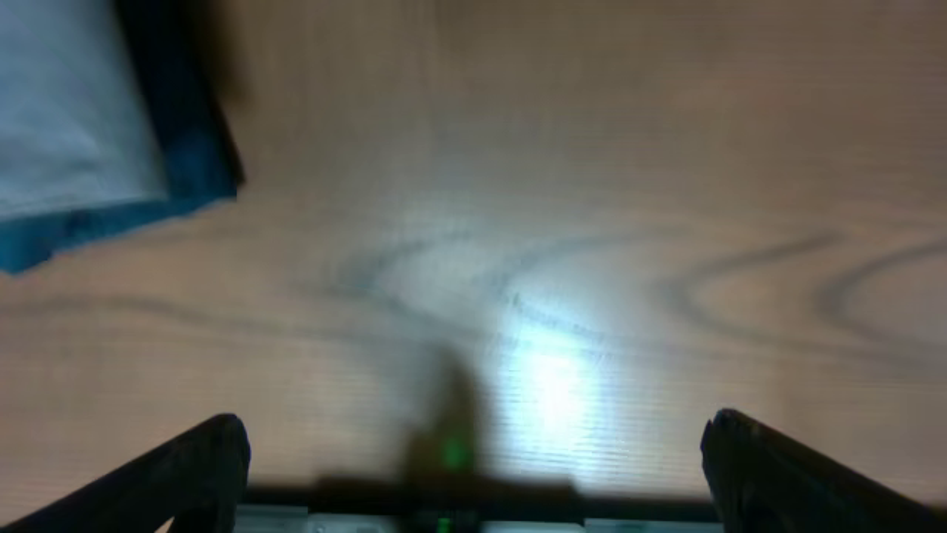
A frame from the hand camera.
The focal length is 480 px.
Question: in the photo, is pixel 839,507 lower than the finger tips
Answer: Yes.

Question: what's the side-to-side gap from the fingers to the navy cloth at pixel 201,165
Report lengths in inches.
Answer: Just about 6.0 in left.

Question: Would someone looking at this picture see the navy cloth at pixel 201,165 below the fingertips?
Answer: No.

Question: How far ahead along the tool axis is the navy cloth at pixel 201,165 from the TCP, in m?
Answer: Estimated 0.191 m.

